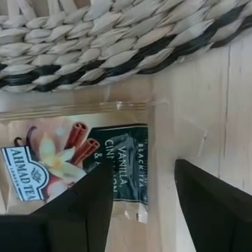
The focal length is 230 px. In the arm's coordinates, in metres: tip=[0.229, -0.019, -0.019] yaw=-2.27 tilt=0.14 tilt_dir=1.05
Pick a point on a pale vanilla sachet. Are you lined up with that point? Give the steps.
Pale vanilla sachet: pixel (66, 171)
Where the gripper would land: (145, 165)
Error right in the picture ≈ -0.033 m
Error up in the picture ≈ 0.005 m (measured in the arm's xy plane; from this camera angle, the point appears below the landing spot)
Picture right, in the arm's axes = (cos(yaw), sin(yaw)) = (cos(-2.27), sin(-2.27)) = (-0.644, -0.765)
Picture up, in the arm's axes = (-sin(yaw), cos(yaw)) = (0.765, -0.644)
Move = error right × picture right + error up × picture up = -0.033 × (-0.644, -0.765) + 0.005 × (0.765, -0.644) = (0.025, 0.022) m
New position = tip + move = (0.229, -0.019) + (0.025, 0.022) = (0.254, 0.003) m
Distance to move = √(0.025² + 0.022²) = 0.033 m
Lined up (within 0.02 m)? 0.033 ≥ 0.02, so no
